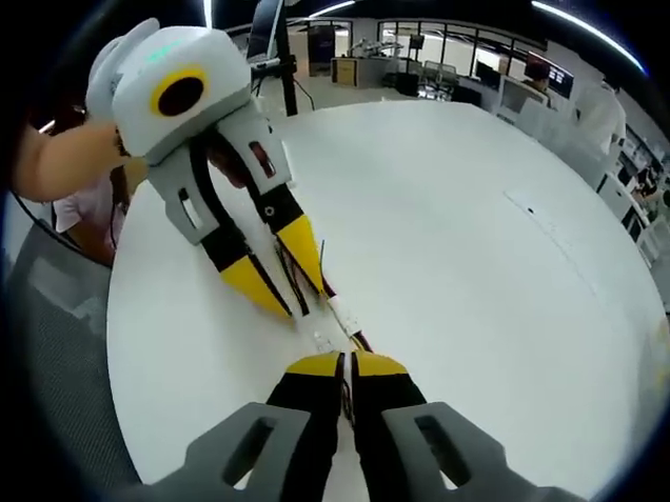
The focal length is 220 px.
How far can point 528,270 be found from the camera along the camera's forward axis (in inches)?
6.97

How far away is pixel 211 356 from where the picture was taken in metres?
0.14

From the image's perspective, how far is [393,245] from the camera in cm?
20.5

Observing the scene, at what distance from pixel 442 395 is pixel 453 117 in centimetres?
67.5

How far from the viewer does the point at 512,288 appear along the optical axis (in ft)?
0.55

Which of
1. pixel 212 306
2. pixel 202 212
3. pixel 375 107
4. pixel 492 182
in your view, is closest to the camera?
pixel 202 212

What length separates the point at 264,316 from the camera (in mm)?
167

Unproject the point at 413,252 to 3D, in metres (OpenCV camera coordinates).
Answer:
(0.073, 0.001, 0.199)

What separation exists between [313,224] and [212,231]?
0.12 m

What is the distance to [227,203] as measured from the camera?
258 mm

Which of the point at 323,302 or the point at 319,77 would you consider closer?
the point at 323,302

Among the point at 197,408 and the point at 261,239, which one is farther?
the point at 261,239

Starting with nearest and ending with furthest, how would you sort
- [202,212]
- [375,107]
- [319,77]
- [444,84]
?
1. [202,212]
2. [375,107]
3. [444,84]
4. [319,77]

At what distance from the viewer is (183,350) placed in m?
0.14

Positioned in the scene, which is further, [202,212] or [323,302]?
[323,302]

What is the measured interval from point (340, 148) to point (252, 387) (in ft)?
1.11

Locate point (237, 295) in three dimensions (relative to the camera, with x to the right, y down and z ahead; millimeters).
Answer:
(-85, 38, 178)

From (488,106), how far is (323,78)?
154.68 inches

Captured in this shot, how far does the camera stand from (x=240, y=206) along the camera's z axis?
0.825 feet

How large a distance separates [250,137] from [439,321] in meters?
0.19

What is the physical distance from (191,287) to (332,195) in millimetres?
185

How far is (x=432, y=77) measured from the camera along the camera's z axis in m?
3.25

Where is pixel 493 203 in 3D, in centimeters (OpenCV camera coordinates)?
(21.8, -6.7, 24.5)
